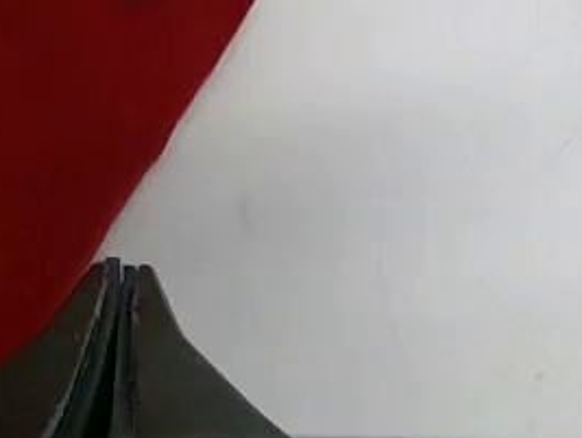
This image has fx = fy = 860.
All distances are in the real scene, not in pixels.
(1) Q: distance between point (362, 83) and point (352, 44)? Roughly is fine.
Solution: Roughly 0.02 m
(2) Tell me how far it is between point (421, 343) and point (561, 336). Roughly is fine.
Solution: Roughly 0.07 m
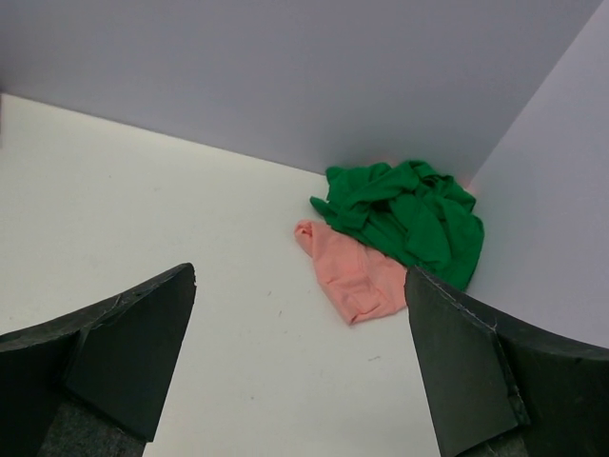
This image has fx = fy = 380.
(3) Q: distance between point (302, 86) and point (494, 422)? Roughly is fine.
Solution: Roughly 0.63 m
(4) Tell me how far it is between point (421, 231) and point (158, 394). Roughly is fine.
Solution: Roughly 0.58 m
